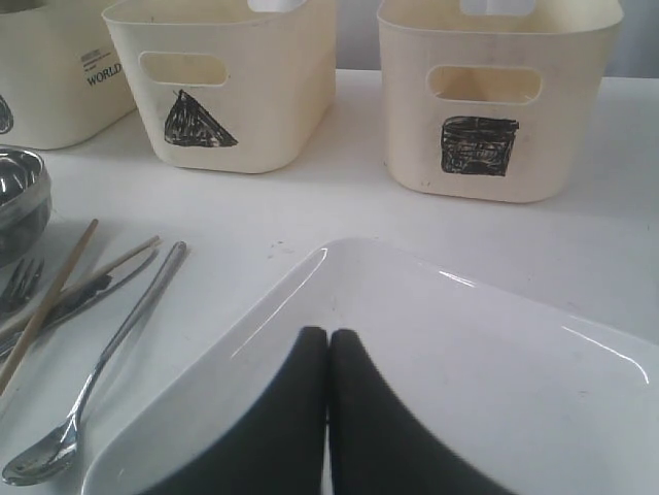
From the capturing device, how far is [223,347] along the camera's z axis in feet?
1.119

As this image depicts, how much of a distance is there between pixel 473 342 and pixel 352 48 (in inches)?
22.82

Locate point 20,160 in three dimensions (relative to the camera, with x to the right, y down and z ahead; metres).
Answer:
(-0.250, -0.059, 0.417)

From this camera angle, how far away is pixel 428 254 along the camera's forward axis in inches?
16.04

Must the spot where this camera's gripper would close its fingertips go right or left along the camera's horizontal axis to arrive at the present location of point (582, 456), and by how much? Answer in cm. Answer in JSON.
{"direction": "right", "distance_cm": 13.2}

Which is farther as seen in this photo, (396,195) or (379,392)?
(396,195)

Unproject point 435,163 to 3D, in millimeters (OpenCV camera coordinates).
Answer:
(94, -61, 447)

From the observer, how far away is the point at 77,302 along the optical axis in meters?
0.388

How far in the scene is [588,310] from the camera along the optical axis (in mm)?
346

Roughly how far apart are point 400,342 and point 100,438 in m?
0.189

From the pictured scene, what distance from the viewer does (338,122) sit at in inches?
24.71

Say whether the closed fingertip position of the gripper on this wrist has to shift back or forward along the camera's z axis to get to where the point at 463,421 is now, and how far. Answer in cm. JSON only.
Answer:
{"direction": "forward", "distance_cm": 16.6}

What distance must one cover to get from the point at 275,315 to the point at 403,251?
0.119 m

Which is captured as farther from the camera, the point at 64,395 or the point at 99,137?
the point at 99,137

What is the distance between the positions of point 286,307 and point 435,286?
11.1 centimetres

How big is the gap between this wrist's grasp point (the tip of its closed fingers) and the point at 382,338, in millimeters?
225

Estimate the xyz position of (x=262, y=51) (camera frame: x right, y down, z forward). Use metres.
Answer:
(-0.056, -0.154, 0.432)

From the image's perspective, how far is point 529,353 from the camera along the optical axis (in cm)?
32.0

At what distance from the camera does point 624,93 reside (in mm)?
628

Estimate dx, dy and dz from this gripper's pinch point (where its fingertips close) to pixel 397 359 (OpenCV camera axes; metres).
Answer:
(0.045, 0.049, 0.204)

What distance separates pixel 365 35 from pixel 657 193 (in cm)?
47.2

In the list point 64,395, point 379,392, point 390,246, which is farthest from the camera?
point 390,246

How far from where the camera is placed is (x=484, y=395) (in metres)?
0.298

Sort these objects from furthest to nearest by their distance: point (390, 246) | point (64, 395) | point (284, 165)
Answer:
point (284, 165), point (390, 246), point (64, 395)

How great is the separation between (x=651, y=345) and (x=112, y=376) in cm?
34.1

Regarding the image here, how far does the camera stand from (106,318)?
375 mm

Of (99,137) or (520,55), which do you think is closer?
(520,55)
